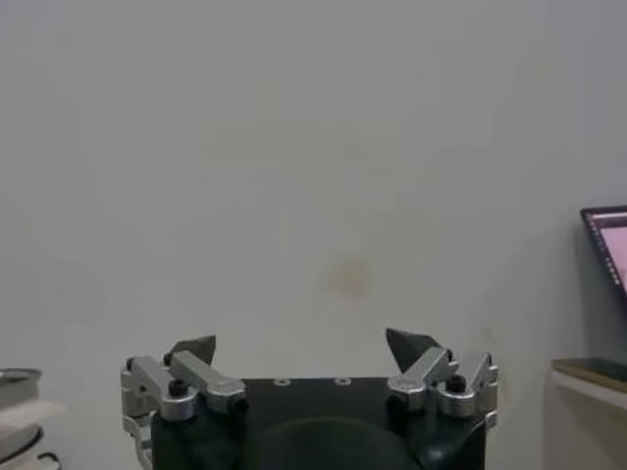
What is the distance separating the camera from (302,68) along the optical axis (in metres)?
0.699

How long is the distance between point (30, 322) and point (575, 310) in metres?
0.896

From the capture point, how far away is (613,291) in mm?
637

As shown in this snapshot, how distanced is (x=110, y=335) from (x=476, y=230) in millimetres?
624

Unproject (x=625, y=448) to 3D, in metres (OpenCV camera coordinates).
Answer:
(0.453, 0.312, 0.638)

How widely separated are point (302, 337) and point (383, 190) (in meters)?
0.268

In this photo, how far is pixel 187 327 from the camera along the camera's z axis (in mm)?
674

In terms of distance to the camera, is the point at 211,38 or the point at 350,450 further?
the point at 211,38

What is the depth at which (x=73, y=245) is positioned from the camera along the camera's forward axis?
2.260 ft

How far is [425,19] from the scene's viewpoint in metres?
0.701

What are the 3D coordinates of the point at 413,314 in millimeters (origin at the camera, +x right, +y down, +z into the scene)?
(154, 125, 668)

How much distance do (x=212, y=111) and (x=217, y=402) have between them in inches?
24.67

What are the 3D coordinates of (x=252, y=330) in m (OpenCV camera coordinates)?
(-0.100, 0.153, 0.670)

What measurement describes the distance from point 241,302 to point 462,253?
358mm

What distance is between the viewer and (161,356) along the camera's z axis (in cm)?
67.3

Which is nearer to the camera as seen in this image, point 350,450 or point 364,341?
point 350,450

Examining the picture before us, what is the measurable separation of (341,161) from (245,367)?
365 mm

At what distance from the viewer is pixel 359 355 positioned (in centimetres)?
66.3

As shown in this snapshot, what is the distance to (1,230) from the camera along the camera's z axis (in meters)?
0.694

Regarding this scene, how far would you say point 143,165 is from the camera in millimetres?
692

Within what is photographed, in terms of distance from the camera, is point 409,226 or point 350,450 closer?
point 350,450
